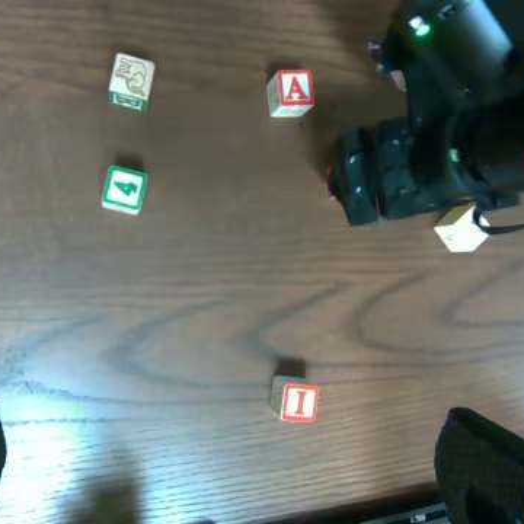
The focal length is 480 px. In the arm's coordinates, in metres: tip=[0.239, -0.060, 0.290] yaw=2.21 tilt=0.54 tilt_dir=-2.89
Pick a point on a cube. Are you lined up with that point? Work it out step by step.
Cube: at (127, 181)
Spot straight below the gripper: (134, 316)
Offset right in the picture: about -0.009 m
Offset up in the picture: about 0.105 m
Picture right, in the arm's axes = (cos(yaw), sin(yaw)) = (cos(2.21), sin(2.21)) = (-0.597, 0.803)
Picture up, in the arm's axes = (-sin(yaw), cos(yaw)) = (-0.803, -0.597)
Move = offset right * picture right + offset up * picture up = -0.009 * (-0.597, 0.803) + 0.105 * (-0.803, -0.597) = (-0.079, -0.070) m
New position = tip + move = (0.239, -0.060) + (-0.079, -0.070) = (0.160, -0.130) m
Length of the move = sqrt((-0.079)^2 + (-0.070)^2) = 0.106 m
Lined up (within 0.02 m)? 0.106 >= 0.02, so no
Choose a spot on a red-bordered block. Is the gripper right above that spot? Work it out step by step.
Red-bordered block: at (302, 393)
Spot straight below the gripper: (134, 316)
Offset right in the picture: about 0.134 m
Offset up in the picture: about -0.061 m
Picture right, in the arm's axes = (cos(yaw), sin(yaw)) = (cos(2.21), sin(2.21)) = (-0.597, 0.803)
Picture up, in the arm's axes = (-sin(yaw), cos(yaw)) = (-0.803, -0.597)
Move = offset right * picture right + offset up * picture up = 0.134 * (-0.597, 0.803) + (-0.061) * (-0.803, -0.597) = (-0.031, 0.144) m
New position = tip + move = (0.239, -0.060) + (-0.031, 0.144) = (0.208, 0.084) m
Length of the move = sqrt((-0.031)^2 + 0.144^2) = 0.147 m
Lined up (within 0.02 m)? 0.147 >= 0.02, so no
